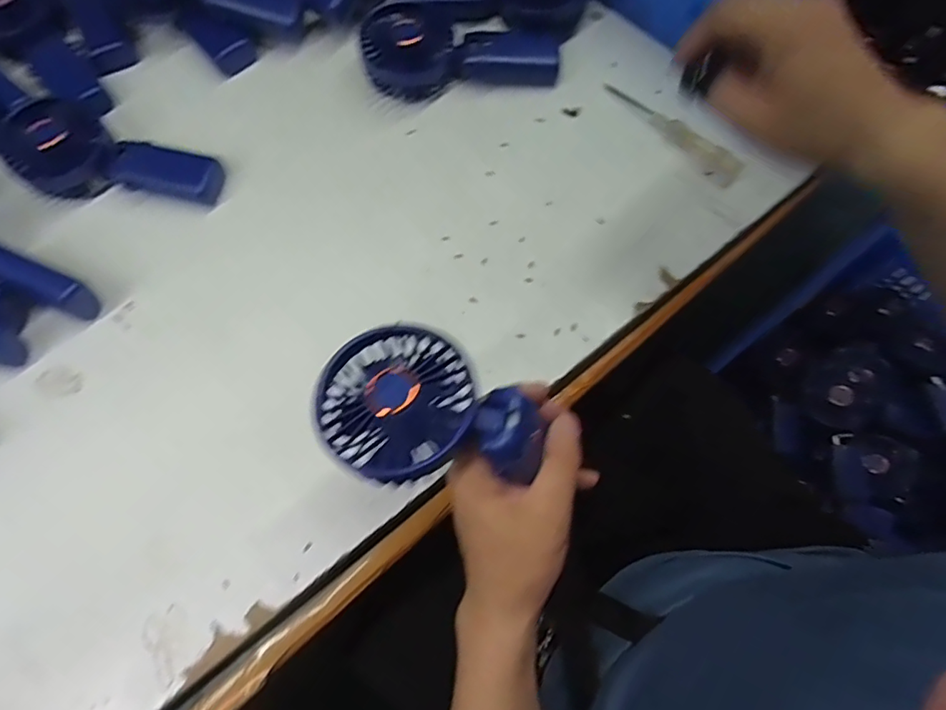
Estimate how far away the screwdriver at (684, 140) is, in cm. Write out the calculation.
Edge pixels: (608, 84), (733, 183)
Real size across the line of sight: about 13.8 cm
Size in pixels = sqrt((733 - 608)^2 + (183 - 84)^2) = 159 px
Focal length: about 560 px
Distance from the camera = focal length * real size / size in pixels = 560 * 13.8 / 159 = 48.6 cm
